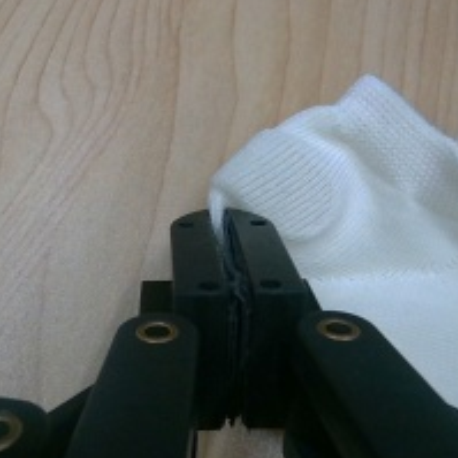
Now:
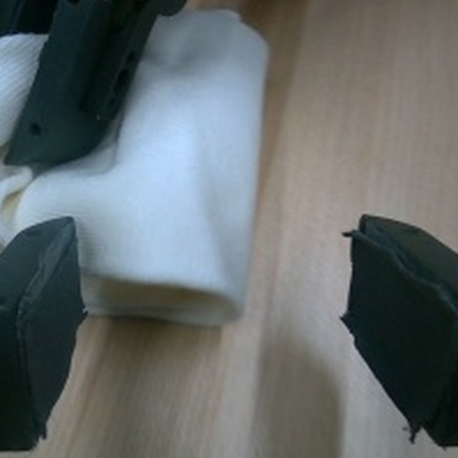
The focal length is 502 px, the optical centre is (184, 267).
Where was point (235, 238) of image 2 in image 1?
out of view
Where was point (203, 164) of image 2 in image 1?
out of view
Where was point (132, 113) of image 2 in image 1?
out of view
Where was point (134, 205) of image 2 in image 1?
out of view
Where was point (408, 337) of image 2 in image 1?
on the gripper
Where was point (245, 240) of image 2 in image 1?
out of view
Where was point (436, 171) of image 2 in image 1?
out of view
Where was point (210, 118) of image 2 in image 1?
out of view
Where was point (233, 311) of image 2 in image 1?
out of view
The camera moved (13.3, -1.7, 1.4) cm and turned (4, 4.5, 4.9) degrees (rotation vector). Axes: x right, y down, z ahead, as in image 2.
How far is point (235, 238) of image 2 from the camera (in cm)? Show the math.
Match in image 1: out of view, so can't triangulate
Estimated depth ≈ 10.0 cm
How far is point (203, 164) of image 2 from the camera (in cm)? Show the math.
Match in image 1: out of view, so can't triangulate
Estimated depth ≈ 9.7 cm
